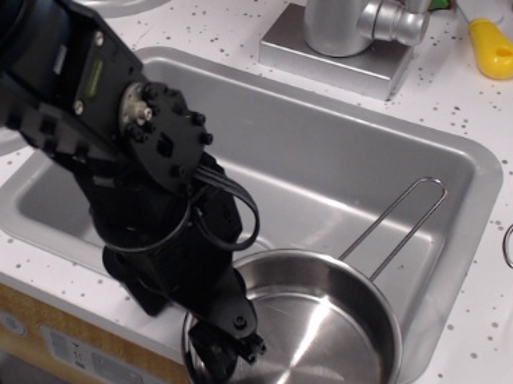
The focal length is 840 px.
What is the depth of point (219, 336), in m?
0.36
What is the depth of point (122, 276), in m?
0.39
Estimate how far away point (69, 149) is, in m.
0.28
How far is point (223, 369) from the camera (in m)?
0.38
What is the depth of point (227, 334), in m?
0.36
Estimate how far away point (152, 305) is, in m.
0.42
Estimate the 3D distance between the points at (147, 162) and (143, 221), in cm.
4.3
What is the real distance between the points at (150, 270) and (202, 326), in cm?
4.0
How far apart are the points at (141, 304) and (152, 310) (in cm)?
1.2
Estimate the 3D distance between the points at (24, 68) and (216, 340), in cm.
17.3
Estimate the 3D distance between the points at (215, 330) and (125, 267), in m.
0.06
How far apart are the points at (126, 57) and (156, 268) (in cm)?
10.7
